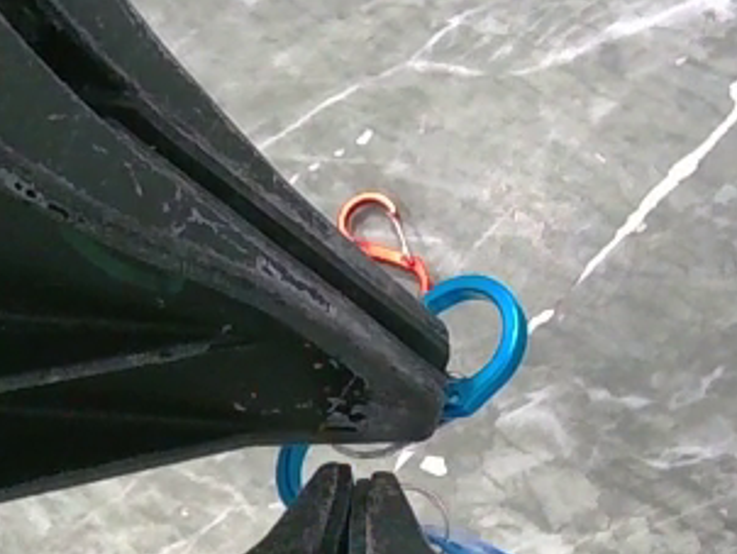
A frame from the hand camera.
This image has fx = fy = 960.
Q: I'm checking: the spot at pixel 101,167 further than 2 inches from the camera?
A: yes
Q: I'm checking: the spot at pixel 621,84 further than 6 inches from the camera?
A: yes
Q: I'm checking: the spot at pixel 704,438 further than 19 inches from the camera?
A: no
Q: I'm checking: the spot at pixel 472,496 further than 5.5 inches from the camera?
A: yes
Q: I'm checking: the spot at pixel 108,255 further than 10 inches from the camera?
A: no
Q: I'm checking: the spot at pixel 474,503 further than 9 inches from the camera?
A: yes
